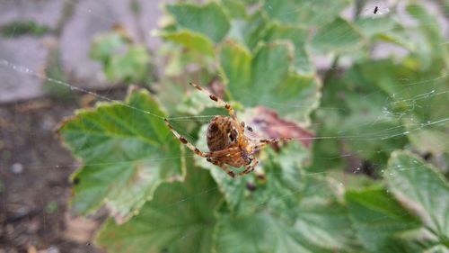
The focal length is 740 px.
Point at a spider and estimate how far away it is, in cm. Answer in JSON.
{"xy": [227, 140], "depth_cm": 22.8}
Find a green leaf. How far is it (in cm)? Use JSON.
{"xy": [120, 154], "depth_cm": 26.3}
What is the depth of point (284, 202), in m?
0.249
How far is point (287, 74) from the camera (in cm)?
26.9
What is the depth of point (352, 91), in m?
0.332
